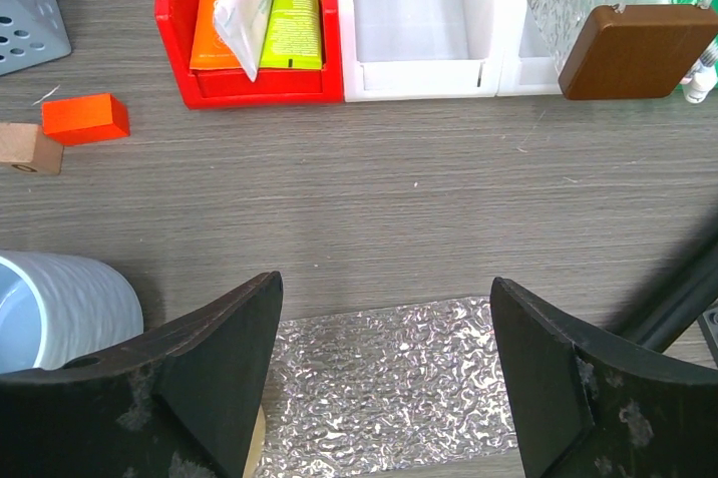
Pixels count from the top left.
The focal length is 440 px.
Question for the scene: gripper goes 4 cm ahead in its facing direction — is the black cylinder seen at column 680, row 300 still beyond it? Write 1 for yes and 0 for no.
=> 1
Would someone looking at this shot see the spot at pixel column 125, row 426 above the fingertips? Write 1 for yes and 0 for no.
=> 0
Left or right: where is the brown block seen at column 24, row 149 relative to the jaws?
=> left
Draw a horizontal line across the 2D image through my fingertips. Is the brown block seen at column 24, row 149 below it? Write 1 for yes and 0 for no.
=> 0
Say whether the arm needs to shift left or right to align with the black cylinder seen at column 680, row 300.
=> right
